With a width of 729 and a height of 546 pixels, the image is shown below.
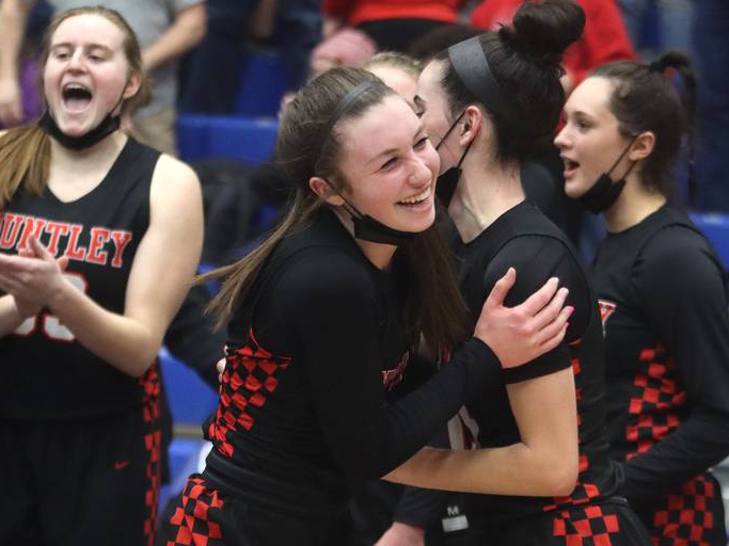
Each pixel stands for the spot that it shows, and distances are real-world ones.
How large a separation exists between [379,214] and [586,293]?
45 cm

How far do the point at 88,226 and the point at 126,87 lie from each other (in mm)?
537

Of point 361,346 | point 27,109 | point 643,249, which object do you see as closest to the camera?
point 361,346

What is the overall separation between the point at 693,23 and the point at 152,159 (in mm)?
6457

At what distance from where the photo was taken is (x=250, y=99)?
13.9m

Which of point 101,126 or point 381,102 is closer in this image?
point 381,102

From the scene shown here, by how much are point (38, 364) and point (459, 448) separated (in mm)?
1512

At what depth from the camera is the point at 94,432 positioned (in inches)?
256

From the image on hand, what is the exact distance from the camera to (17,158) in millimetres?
6581

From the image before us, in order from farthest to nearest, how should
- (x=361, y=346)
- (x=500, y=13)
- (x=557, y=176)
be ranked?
(x=500, y=13) → (x=557, y=176) → (x=361, y=346)

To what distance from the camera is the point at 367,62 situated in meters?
6.78

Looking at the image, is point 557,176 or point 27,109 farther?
point 27,109

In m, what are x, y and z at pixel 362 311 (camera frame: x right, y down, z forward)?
(0.00, 0.06, 4.59)

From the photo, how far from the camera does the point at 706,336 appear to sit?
596 centimetres

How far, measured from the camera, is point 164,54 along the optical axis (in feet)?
37.8

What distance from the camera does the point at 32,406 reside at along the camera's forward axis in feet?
21.1

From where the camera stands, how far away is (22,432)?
6511mm

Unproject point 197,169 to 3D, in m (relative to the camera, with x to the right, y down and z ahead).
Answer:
(-0.68, -0.43, 11.57)

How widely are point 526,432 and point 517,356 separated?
0.56 ft

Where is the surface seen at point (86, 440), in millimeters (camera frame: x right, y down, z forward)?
(-639, 387, 6500)

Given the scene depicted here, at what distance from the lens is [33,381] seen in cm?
645

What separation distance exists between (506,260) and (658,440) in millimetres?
1384

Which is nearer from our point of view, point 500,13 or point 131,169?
point 131,169
